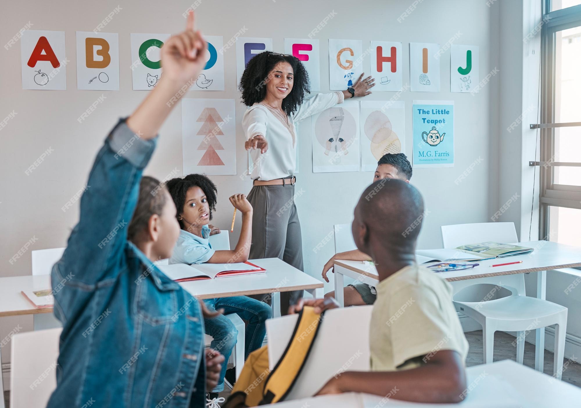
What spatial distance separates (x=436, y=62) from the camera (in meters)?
3.80

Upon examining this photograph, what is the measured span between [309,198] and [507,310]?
149 cm

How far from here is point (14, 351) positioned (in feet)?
4.42

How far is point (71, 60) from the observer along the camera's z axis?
309 cm

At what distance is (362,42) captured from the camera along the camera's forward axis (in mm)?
3623

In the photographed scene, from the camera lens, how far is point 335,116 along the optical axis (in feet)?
11.8

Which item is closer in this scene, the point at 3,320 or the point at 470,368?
the point at 470,368

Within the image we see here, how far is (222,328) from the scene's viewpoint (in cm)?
242

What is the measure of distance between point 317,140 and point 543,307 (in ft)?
5.78

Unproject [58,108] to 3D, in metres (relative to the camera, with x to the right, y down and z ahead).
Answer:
(-1.41, -0.59, 3.09)

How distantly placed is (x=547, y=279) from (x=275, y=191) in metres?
2.00

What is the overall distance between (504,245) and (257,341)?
5.01 feet

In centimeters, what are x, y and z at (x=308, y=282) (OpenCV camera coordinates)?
(8, 35, 226)

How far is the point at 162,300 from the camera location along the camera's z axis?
1052 millimetres

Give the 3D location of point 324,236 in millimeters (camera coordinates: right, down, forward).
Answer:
(241, 230, 3635)

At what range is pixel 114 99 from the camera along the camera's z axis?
3.17 meters

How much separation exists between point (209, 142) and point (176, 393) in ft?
8.00

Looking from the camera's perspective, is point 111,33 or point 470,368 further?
point 111,33

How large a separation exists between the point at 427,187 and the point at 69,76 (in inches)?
102

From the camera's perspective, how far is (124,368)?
3.18 feet

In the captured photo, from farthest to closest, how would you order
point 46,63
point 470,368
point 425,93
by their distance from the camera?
point 425,93
point 46,63
point 470,368

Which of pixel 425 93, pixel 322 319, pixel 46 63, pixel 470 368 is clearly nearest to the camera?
pixel 470 368
